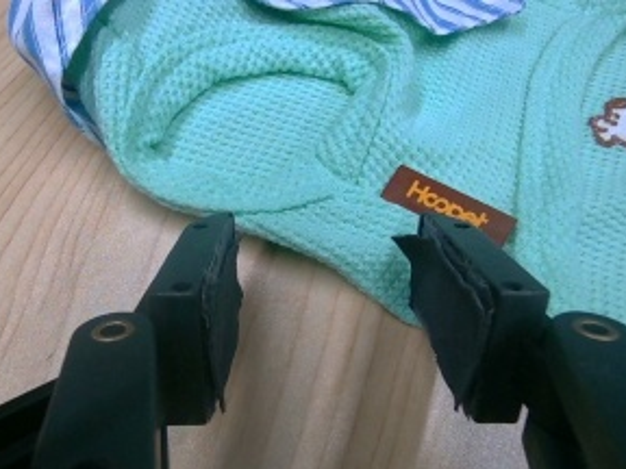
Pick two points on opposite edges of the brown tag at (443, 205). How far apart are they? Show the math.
Physical span ≈ 2.8 cm
Endpoints: (390, 180), (508, 236)
Span in pixels = √((508 - 390)² + (236 - 180)²) = 131 px
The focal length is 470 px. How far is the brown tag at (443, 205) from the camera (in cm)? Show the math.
Distance = focal length × physical span / span in pixels = 470 × 2.8 / 131 = 10.0 cm
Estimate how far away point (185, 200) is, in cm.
10.4
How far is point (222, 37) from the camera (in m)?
0.123
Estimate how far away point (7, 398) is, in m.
0.096
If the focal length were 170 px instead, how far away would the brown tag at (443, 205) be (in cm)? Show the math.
Distance = focal length × physical span / span in pixels = 170 × 2.8 / 131 = 3.6 cm
